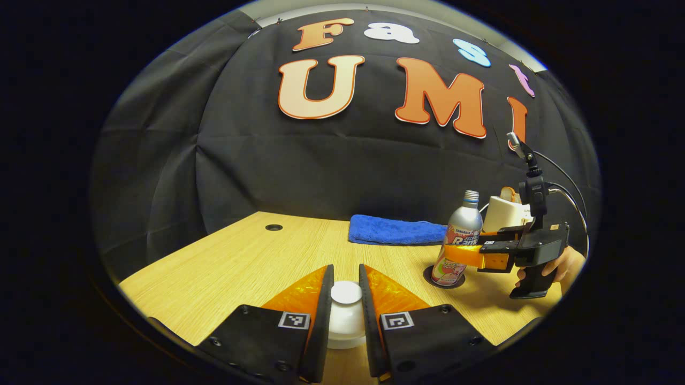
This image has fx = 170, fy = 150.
The Euclidean distance from the white lid located at 347,315 to the point at 355,218 measures 49.4 centimeters.
The Euclidean distance from the point at 237,128 to the point at 387,315 measures 72.1 centimeters.
The Euclidean distance from the point at 230,219 to the point at 379,259 measures 60.3 centimeters.
The Euclidean distance from the point at 287,265 to the point at 320,307 measures 27.7 centimeters.
From the look of it, the white lid located at 347,315 is 8.5 centimeters from the camera.
Comparing the point at 287,265 with the point at 387,315, the object at greater depth is the point at 287,265.
Measured from the camera, the point at 379,259 is 36.9 centimeters away.
